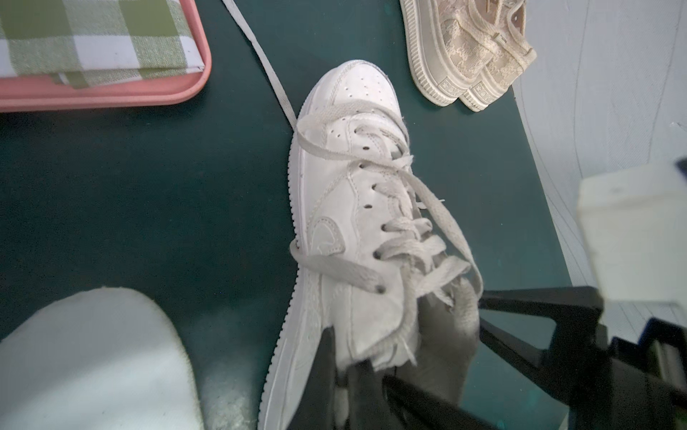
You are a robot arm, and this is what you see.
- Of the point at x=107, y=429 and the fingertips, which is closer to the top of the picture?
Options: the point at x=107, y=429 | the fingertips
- the fingertips
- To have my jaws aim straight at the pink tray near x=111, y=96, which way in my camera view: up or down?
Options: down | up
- up
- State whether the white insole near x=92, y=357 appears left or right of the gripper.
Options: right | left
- left
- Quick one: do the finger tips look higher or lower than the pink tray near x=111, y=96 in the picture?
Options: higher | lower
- lower
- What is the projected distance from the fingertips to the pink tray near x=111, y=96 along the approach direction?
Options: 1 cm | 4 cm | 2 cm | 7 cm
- 7 cm
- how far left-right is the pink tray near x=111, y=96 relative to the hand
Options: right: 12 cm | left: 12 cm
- left: 12 cm
